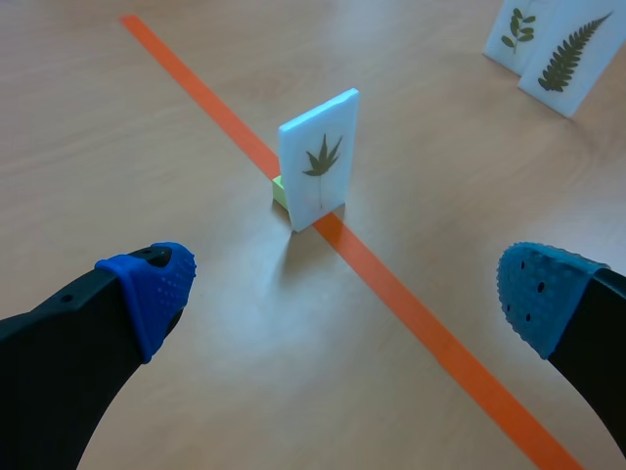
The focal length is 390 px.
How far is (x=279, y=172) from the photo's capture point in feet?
0.948

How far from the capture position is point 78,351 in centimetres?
7.2

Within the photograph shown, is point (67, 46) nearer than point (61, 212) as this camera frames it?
No

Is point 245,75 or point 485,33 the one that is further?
point 485,33

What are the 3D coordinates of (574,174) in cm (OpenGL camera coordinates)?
(21.3, 5.6, -31.5)

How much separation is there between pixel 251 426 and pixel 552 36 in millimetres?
417

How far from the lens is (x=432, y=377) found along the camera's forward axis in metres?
0.217

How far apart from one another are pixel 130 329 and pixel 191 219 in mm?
180

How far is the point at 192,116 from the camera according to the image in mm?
314

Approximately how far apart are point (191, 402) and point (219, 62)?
0.296 metres

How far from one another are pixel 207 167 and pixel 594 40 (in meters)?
0.351

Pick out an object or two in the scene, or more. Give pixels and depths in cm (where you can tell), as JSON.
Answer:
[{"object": "small green block", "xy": [279, 191]}, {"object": "card", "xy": [318, 160], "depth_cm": 22.3}]

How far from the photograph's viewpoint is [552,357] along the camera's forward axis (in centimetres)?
9.3

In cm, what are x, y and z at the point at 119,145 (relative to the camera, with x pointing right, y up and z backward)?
(-14.9, 7.4, -29.1)

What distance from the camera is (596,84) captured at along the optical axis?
1.280 ft

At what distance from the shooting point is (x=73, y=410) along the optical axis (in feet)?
0.234

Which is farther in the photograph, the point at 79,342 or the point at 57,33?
the point at 57,33

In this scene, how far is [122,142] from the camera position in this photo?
29.3 centimetres
